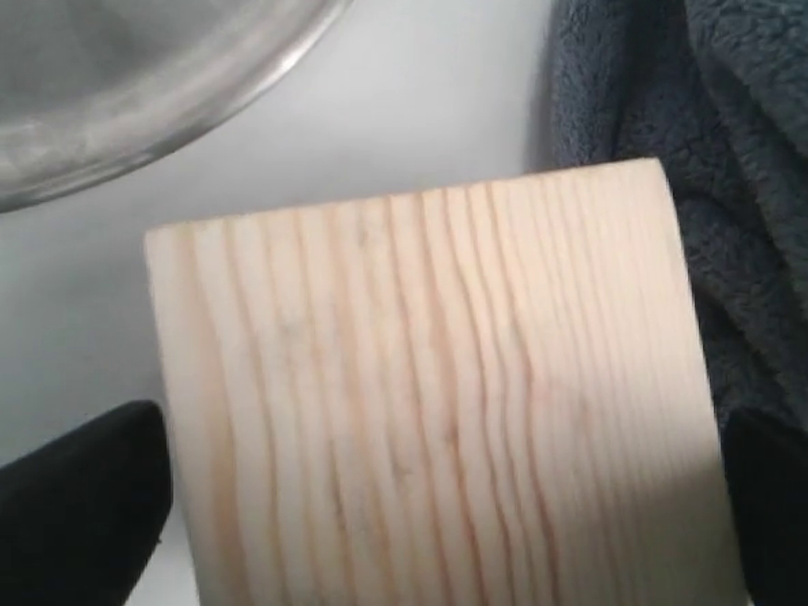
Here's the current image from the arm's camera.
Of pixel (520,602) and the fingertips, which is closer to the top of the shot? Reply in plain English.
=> The fingertips are nearer the top of the shot than pixel (520,602).
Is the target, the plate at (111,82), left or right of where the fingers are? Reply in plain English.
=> Relative to my fingers, the plate is on my left.
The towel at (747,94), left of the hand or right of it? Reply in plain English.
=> Horizontally, the towel is offset from the gripper to the right.
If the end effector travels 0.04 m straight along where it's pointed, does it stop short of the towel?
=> Yes.
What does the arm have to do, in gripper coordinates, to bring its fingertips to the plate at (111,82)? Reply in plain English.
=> Measured from the fingertips in the gripper's own frame, the plate at (111,82) lies 0.080 m to the left, 0.065 m up and 0.073 m forward.
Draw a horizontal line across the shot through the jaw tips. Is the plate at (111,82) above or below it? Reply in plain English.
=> In the shot, the plate at (111,82) is above the jaw tips.
